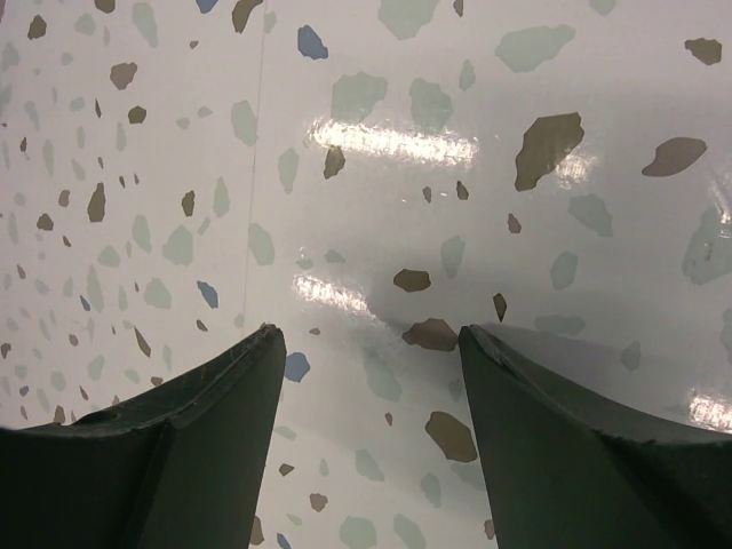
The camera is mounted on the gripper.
Depth of pixel (436, 70) from the viewer? Tell me briefly.
Estimated at 14.1 centimeters.
Depth of pixel (345, 119) from the viewer? Tell me briefly.
Estimated at 15.9 centimeters.
Depth of pixel (588, 102) from the viewer? Tell me briefly.
Estimated at 12.3 centimeters.
Depth of pixel (565, 447) from the viewer? Tell me briefly.
Estimated at 6.9 centimeters.
Depth of pixel (356, 168) from the viewer? Tell me briefly.
Estimated at 16.1 centimeters.
Depth of pixel (29, 40) from the viewer? Tell me briefly.
Estimated at 24.4 centimeters.
Guess how far pixel (32, 293) is from the lens. Answer in a sentence.
Pixel (32, 293) sits about 29.2 centimeters away.
